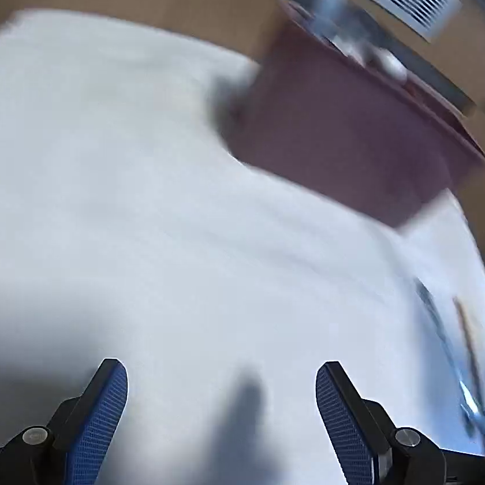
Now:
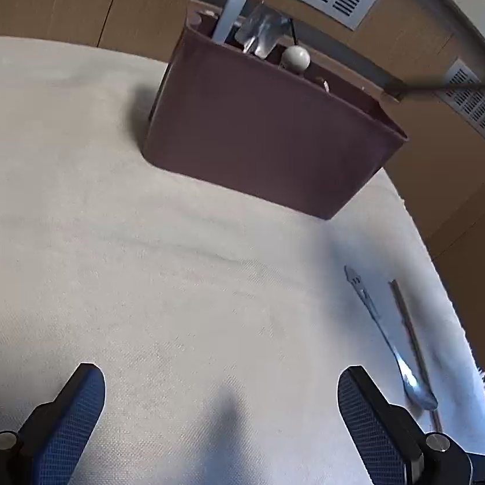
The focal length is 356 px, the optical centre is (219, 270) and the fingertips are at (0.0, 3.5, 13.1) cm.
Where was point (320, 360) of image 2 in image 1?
[392, 378]
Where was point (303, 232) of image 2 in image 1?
[382, 243]
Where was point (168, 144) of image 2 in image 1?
[258, 141]
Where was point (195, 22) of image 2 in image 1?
[298, 19]
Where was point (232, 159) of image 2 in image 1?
[320, 162]
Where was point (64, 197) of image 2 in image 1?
[137, 183]
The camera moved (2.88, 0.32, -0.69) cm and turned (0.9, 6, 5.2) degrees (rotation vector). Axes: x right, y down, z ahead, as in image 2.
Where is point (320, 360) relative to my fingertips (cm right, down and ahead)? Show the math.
Same point in image 1: (392, 378)
Lens distortion: too large to triangulate
Depth ≈ 21.1 cm
Right of the camera ≈ 6.4 cm
Down from the camera ≈ 5.6 cm
From the fingertips = (right, down, depth) − fingertips = (6.4, 5.6, 21.1) − (0.0, 3.5, 13.1) = (6.4, 2.1, 8.0) cm
If I closed now, would that point be between the fingertips? no
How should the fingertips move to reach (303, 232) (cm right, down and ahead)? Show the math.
Same point in image 1: (382, 243)
Lens distortion: too large to triangulate
Depth ≈ 28.0 cm
Right of the camera ≈ 6.8 cm
Down from the camera ≈ -3.1 cm
From the fingertips = (right, down, depth) − fingertips = (6.8, -3.1, 28.0) − (0.0, 3.5, 13.1) = (6.8, -6.6, 14.9) cm
If I closed now, would that point be between the fingertips? no
